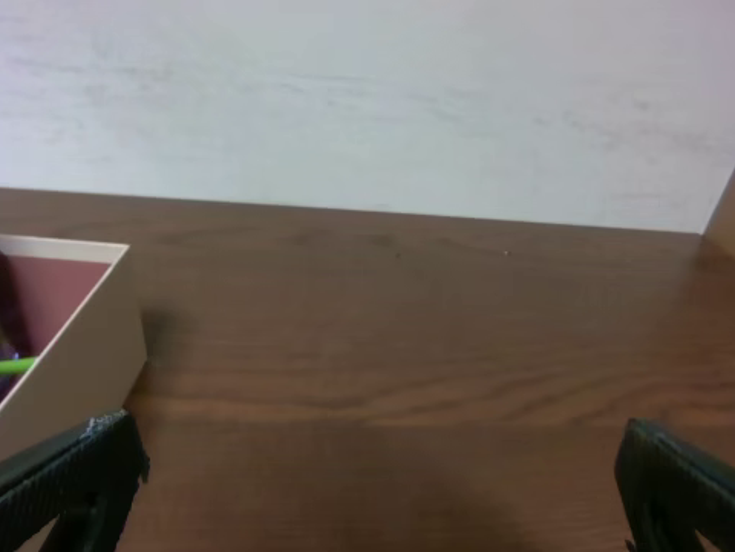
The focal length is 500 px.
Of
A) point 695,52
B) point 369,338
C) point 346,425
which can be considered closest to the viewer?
point 346,425

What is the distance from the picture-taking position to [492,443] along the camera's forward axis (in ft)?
1.050

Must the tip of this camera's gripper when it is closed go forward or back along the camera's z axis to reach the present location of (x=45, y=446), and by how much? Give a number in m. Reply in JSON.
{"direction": "back", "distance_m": 0.020}

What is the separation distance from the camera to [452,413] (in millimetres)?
339

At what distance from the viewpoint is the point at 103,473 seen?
0.278 feet

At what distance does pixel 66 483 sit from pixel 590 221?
0.652 metres

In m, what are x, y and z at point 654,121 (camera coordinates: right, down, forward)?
(0.330, -0.177, 0.562)

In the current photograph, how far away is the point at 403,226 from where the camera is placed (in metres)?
0.586

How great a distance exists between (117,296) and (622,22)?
539mm

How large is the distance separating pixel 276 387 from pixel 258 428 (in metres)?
0.038

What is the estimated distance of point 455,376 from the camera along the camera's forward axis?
1.220 feet

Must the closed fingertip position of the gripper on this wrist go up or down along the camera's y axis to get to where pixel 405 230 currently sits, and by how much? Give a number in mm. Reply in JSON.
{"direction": "up", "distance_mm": 87}

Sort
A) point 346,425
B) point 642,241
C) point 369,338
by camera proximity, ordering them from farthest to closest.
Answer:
point 642,241 > point 369,338 > point 346,425

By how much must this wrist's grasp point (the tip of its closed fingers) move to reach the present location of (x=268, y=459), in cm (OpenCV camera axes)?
(-5.8, 7.3, 19.7)

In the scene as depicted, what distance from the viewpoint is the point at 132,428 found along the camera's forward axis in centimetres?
9.5

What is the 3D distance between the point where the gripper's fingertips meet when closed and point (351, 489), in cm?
20.5

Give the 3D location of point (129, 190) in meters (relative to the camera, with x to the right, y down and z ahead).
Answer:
(-0.279, -0.100, 0.583)

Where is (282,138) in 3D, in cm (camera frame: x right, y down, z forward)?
(-9.5, -15.4, 55.8)

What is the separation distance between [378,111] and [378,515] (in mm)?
416

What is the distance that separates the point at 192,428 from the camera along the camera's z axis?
30.4 cm

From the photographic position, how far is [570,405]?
1.174 ft

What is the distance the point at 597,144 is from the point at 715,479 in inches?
22.90

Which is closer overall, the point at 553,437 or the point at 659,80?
the point at 553,437

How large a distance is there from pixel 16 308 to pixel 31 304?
1.1 centimetres

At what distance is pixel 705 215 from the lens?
0.629m

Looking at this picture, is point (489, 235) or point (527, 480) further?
point (489, 235)

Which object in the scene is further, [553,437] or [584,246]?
[584,246]
